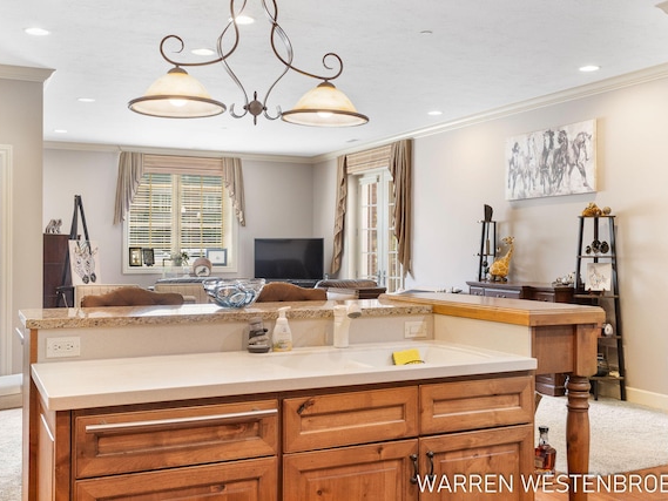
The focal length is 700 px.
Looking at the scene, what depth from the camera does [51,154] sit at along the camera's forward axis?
9302mm

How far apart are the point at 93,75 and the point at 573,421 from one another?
4.67 m

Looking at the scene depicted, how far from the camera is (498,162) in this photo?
23.0ft

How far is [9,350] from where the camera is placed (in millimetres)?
5420

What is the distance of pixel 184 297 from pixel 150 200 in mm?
4230

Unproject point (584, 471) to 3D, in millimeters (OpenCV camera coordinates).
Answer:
(952, 840, 2668)

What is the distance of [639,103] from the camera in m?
5.54

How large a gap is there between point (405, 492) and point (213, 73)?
163 inches

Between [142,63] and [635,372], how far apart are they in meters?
4.60

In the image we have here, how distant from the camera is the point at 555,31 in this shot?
4509mm

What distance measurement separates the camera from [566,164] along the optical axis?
613cm

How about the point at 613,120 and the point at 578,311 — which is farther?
the point at 613,120

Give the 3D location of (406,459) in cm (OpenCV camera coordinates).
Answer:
(24, 68, 227)

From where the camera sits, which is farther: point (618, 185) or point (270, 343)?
point (618, 185)

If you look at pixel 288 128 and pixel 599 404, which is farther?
pixel 288 128

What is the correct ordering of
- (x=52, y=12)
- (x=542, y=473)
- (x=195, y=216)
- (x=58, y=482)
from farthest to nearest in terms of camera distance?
(x=195, y=216), (x=52, y=12), (x=542, y=473), (x=58, y=482)

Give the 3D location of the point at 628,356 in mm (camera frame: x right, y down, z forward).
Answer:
(2396, 859, 5704)

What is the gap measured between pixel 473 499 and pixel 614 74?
428 centimetres

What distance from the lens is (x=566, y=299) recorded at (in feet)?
18.8

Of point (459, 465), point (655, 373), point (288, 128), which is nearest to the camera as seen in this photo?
point (459, 465)

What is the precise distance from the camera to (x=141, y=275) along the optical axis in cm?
985

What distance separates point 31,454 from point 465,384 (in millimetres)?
1536

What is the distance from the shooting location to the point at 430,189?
8.04 metres
